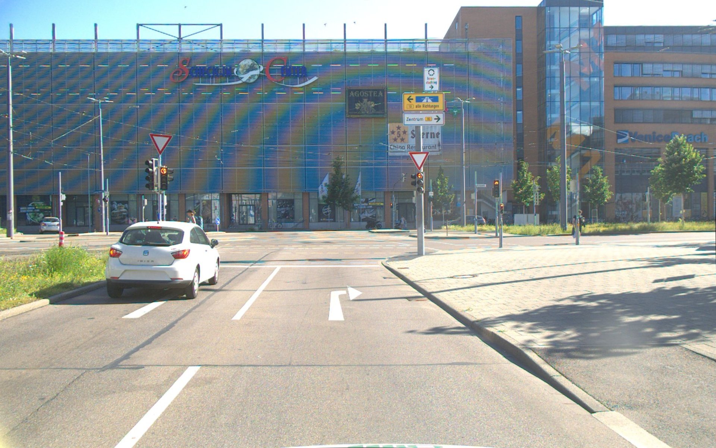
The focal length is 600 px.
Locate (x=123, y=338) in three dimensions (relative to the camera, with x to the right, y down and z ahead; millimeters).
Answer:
(-3156, 1476, 7925)

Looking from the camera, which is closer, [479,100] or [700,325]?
[700,325]

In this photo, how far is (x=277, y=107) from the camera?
78.2 metres

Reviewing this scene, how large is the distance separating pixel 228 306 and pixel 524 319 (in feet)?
17.1

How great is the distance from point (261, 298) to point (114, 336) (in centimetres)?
415

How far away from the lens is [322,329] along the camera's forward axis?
867 cm

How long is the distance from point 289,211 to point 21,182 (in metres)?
34.4

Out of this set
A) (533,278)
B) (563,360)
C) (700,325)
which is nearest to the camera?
(563,360)

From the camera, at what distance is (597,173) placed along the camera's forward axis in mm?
74044

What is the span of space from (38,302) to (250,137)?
227ft

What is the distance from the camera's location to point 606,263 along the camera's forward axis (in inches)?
663

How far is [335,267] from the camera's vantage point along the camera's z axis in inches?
769

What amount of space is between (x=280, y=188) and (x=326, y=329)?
70.5 meters

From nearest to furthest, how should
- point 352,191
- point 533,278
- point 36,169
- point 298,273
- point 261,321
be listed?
point 261,321 < point 533,278 < point 298,273 < point 352,191 < point 36,169

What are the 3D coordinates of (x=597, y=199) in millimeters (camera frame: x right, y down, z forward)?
(28440, -2470, 73380)

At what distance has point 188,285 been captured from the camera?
1124 cm

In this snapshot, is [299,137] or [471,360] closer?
[471,360]

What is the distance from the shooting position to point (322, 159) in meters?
78.4

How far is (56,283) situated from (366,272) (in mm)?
8325

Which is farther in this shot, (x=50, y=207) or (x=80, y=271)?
(x=50, y=207)

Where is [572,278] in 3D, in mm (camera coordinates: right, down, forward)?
(4678, 1242, 13514)

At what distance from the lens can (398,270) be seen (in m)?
17.6

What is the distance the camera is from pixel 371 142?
78574 mm
